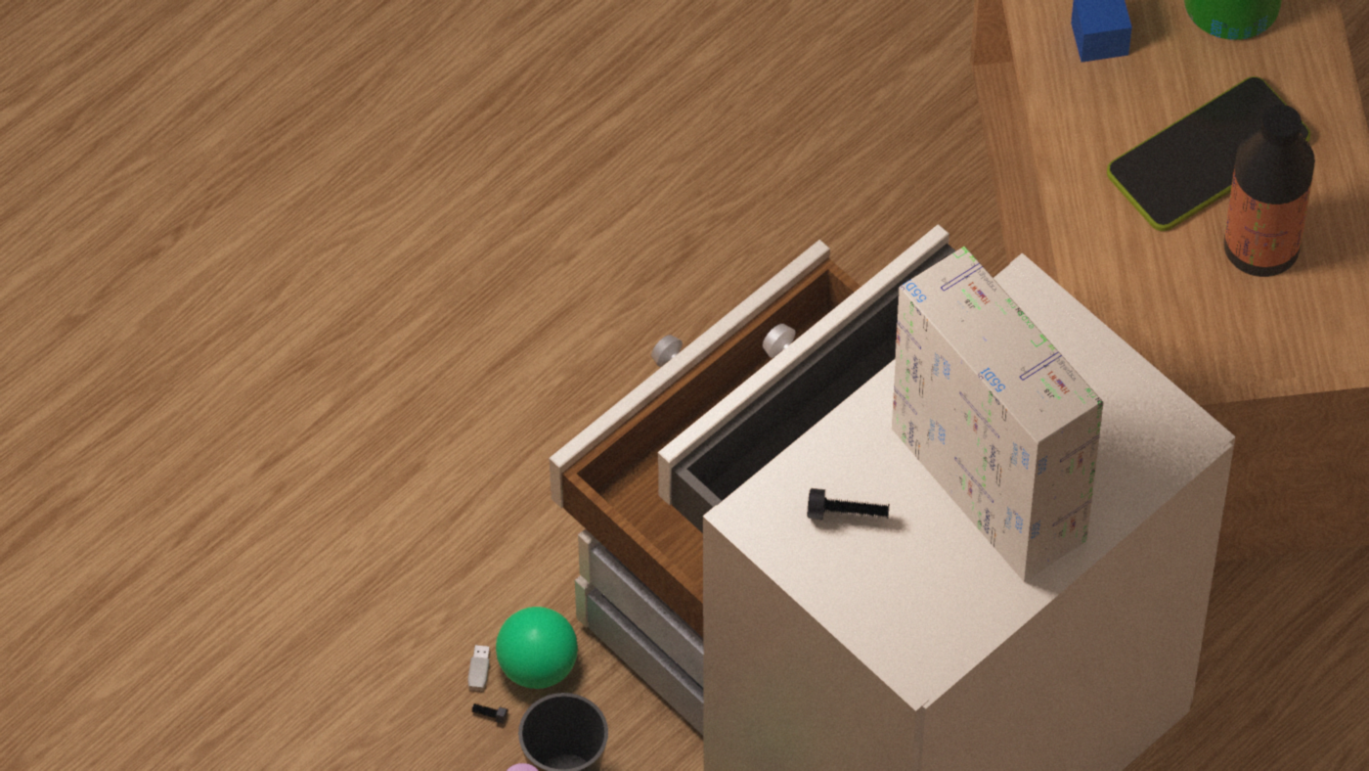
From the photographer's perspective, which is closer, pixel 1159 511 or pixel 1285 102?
pixel 1159 511

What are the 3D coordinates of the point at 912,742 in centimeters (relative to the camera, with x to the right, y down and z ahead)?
(16.7, 26.1, 397.8)

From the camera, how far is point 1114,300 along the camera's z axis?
4.31 m

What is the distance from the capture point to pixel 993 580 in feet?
13.09

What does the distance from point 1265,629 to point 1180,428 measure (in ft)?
1.45

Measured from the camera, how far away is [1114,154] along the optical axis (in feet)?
14.39

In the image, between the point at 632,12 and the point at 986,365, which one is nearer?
the point at 986,365

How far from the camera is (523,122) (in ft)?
15.46

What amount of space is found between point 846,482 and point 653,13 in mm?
852

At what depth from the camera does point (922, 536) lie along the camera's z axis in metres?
4.01

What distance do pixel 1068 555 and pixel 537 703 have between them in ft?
1.74

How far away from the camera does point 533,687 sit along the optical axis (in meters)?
4.40

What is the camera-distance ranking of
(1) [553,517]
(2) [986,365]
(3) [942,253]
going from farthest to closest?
(1) [553,517]
(3) [942,253]
(2) [986,365]

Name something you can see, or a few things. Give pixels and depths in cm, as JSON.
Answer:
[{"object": "ball", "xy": [536, 647], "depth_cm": 437.5}]

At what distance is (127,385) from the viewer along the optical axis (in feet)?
15.02

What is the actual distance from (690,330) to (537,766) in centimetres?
47.8

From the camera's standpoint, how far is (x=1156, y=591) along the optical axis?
13.604 feet

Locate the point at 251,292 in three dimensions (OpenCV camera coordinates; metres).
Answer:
(-0.368, -0.079, 4.625)
